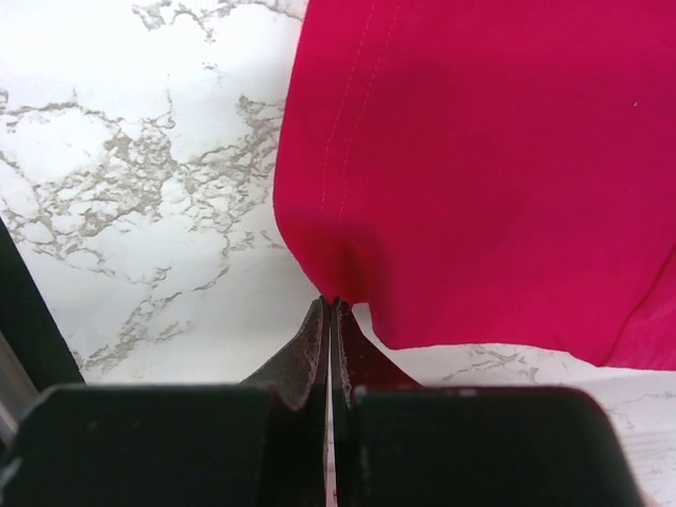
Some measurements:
Query: does the spot at (557, 147) sit further than 28cm away from the lens
Result: Nope
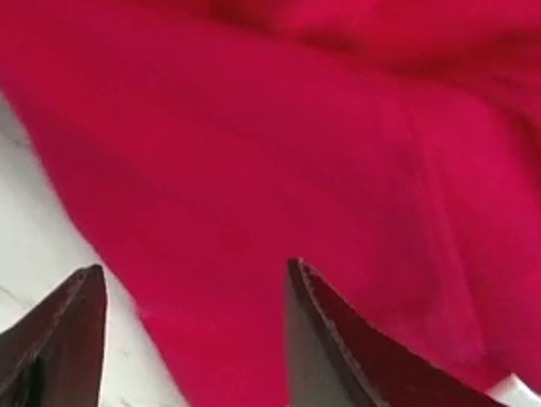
Query: does the spot at (163, 106) sit further than 30cm away from the lens
Result: Nope
